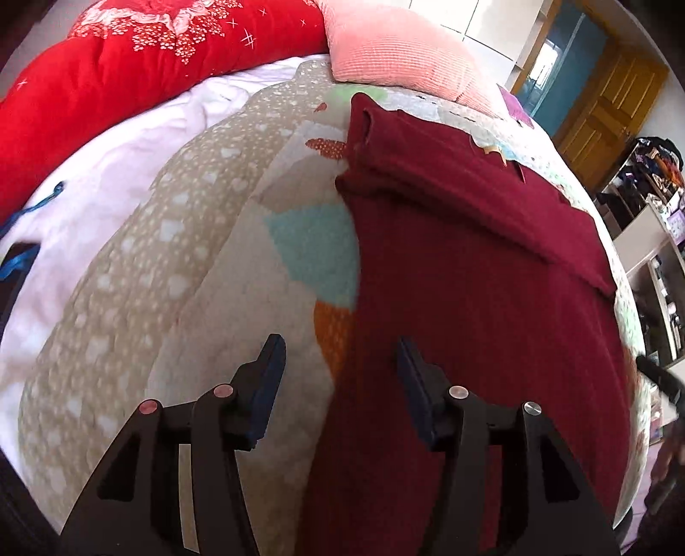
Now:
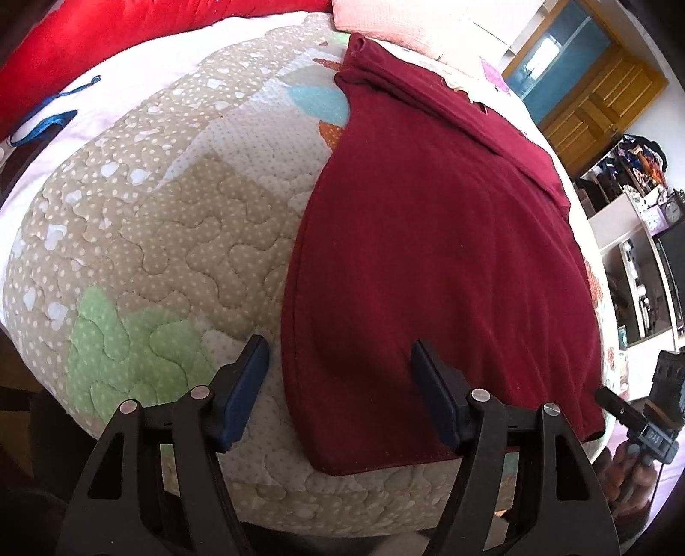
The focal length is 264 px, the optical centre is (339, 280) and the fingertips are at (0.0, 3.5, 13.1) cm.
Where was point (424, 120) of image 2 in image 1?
[461, 245]
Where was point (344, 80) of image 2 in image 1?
[350, 190]
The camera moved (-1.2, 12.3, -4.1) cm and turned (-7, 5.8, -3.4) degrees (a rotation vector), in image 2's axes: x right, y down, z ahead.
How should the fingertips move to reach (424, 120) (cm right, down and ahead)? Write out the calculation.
Match in image 1: (461, 245)
Lens distortion: too large to triangulate
Depth by eye ≈ 21.8 cm
Right of the camera ≈ 8.5 cm
Down from the camera ≈ -15.9 cm
From the fingertips = (right, down, depth) - fingertips = (8.5, -15.9, 21.8) - (0.0, 3.5, 13.1) = (8.5, -19.4, 8.7) cm
Is that point where the fingertips would close? no
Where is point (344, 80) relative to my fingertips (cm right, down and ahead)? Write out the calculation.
Match in image 1: (350, 190)
Lens distortion: too large to triangulate
Depth by eye ≈ 22.3 cm
Right of the camera ≈ 0.6 cm
Down from the camera ≈ -21.4 cm
From the fingertips = (right, down, depth) - fingertips = (0.6, -21.4, 22.3) - (0.0, 3.5, 13.1) = (0.6, -24.9, 9.2) cm
Is that point where the fingertips would close? no
